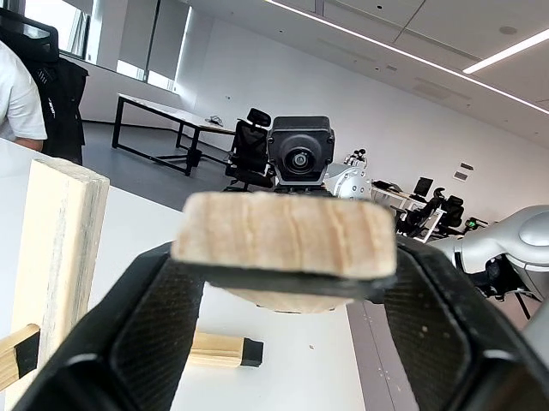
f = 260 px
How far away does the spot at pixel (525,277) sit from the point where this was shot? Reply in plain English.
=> Approximately 238 millimetres.
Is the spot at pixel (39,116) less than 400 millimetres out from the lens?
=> No.
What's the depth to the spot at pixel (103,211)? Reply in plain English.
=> 156 millimetres, roughly.
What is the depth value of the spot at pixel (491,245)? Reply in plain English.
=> 261 millimetres from the camera.
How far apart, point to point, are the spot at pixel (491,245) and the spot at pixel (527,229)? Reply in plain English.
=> Around 32 millimetres, point to point.
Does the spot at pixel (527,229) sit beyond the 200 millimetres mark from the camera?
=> Yes.
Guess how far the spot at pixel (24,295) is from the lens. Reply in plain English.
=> I'd say 149 millimetres.
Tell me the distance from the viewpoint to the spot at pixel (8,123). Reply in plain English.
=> Roughly 906 millimetres from the viewpoint.
